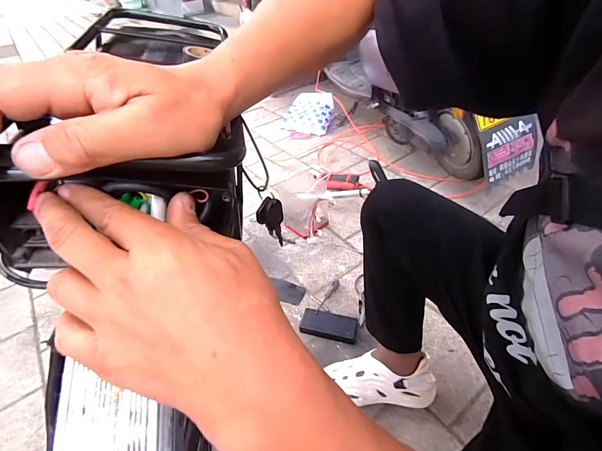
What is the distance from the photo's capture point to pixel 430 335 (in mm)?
954

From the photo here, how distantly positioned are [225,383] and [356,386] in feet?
2.309

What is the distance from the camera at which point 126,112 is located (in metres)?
0.179

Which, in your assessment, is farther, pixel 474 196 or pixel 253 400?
pixel 474 196

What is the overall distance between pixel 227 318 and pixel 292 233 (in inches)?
45.52

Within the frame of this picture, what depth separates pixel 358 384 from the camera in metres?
0.778

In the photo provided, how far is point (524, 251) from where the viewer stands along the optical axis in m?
0.337

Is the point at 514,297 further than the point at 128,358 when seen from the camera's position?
Yes

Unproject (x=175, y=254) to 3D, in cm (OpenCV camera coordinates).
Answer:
(-6.7, 1.5, 17.7)

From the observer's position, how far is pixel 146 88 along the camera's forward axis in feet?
0.612

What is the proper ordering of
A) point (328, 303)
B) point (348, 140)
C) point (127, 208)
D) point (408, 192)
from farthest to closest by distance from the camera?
point (348, 140) > point (328, 303) > point (408, 192) > point (127, 208)

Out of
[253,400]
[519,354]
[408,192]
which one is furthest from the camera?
[408,192]

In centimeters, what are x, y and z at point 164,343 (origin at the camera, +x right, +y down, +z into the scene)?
(-7.0, 6.0, 17.1)

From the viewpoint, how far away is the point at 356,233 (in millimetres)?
1287

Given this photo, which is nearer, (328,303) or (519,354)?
(519,354)

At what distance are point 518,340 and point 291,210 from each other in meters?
1.073

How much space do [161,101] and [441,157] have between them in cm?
147.2

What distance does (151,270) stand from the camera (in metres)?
0.175

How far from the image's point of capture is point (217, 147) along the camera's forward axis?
225 mm

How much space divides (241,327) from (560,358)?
0.269 meters

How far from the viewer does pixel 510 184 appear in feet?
4.326

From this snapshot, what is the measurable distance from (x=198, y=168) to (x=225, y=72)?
7.7 centimetres

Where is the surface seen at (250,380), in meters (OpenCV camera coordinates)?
(-0.024, 0.074, 0.160)
